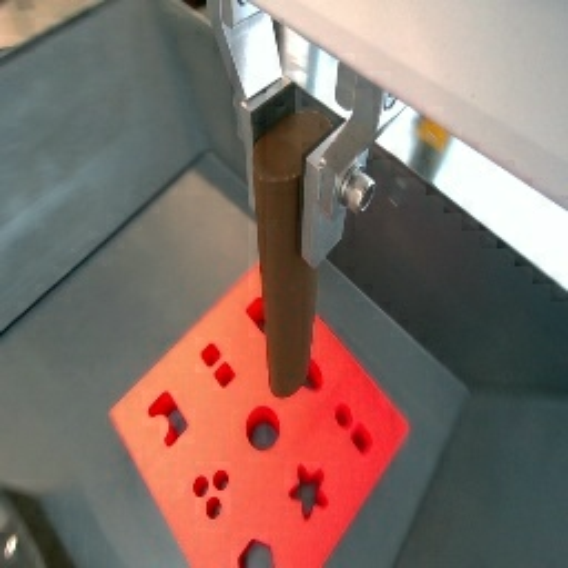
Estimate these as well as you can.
camera to the surface at 258,27 distance pls
[m] Just the number. 0.122
camera to the surface at 18,109 distance pls
[m] Just the number. 0.454
camera to the surface at 89,378 distance pls
[m] Just the number. 0.433
